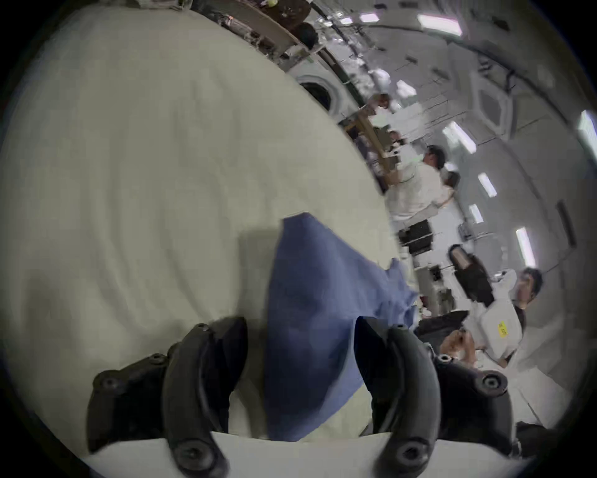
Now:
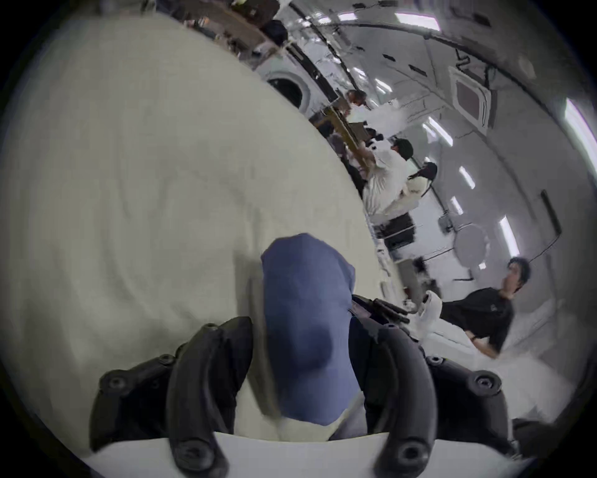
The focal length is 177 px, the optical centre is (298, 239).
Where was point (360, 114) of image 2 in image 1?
[383, 117]
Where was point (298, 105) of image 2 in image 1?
[327, 109]
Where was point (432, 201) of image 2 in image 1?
[452, 209]
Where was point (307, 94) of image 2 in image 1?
[337, 98]
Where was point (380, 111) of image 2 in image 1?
[403, 114]
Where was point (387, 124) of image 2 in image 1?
[410, 127]
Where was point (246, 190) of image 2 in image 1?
[307, 191]
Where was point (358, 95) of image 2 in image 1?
[381, 98]
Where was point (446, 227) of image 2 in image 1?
[464, 235]
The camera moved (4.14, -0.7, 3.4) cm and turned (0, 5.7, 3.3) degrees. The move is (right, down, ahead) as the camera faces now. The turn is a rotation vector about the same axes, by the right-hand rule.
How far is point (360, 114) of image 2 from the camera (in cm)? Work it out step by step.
In image 1: (383, 117)
Lens distortion: too large to triangulate
Depth by eye ≈ 541.2 cm
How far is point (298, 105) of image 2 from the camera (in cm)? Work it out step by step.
In image 1: (327, 109)
Lens distortion: too large to triangulate
Depth by eye ≈ 110.0 cm
